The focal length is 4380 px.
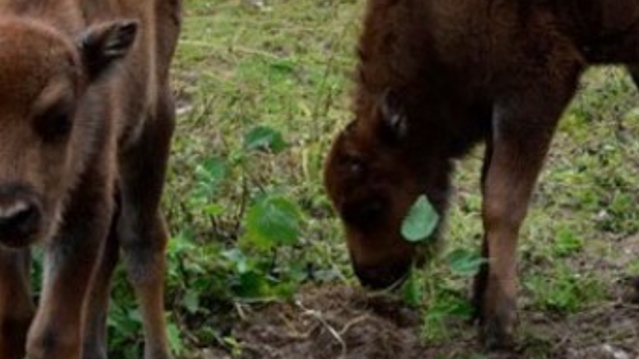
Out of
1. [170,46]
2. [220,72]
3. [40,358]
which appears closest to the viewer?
[40,358]

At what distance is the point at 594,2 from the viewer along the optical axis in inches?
615

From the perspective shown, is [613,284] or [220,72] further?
[220,72]

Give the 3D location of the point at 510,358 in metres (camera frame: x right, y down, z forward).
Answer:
(0.66, 0.62, 15.30)

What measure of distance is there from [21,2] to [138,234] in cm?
176

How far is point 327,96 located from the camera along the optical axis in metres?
20.6

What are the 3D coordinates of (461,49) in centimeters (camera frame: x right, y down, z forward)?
(51, -46, 1573)

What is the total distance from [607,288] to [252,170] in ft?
7.61

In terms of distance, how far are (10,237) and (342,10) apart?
41.2ft

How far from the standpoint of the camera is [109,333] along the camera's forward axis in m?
15.3

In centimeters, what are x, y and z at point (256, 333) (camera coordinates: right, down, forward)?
(-23, 55, 1571)

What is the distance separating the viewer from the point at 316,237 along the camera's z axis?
17534 millimetres

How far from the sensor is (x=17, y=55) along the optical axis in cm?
1199

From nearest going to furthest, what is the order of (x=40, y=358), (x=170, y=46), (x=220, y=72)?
(x=40, y=358) → (x=170, y=46) → (x=220, y=72)

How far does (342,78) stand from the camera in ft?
71.9

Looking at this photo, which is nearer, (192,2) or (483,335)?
(483,335)

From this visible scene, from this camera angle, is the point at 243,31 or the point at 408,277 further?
the point at 243,31

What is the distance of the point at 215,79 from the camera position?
71.2 ft

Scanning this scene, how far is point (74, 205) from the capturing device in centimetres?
1264

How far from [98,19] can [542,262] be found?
4239 mm

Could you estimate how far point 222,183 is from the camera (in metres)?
17.7

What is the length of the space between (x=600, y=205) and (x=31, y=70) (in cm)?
695

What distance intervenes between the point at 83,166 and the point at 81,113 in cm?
16
